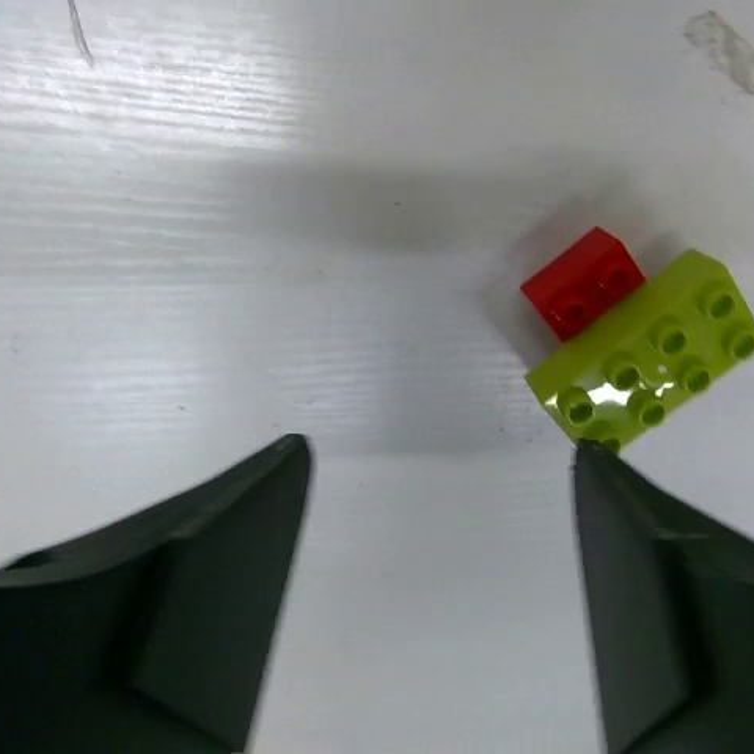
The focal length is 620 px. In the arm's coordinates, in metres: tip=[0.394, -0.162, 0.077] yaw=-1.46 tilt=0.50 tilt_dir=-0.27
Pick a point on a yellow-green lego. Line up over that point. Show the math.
Yellow-green lego: pixel (674, 336)
Spot straight below the gripper: (403, 359)
Offset right in the image ≈ 0.071 m
Offset up in the image ≈ 0.018 m
Image right, in the arm's axes = (cos(yaw), sin(yaw)) = (cos(-1.46), sin(-1.46)) = (0.111, -0.994)
Image up, in the arm's axes = (-sin(yaw), cos(yaw)) = (0.994, 0.111)
Move = offset right × image right + offset up × image up = 0.071 × (0.111, -0.994) + 0.018 × (0.994, 0.111) = (0.026, -0.069) m
New position = tip + move = (0.394, -0.162) + (0.026, -0.069) = (0.420, -0.231) m
Length of the move = √(0.026² + (-0.069)²) = 0.074 m
Lined up before the move (within 0.02 m)? 0.074 ≥ 0.02, so no
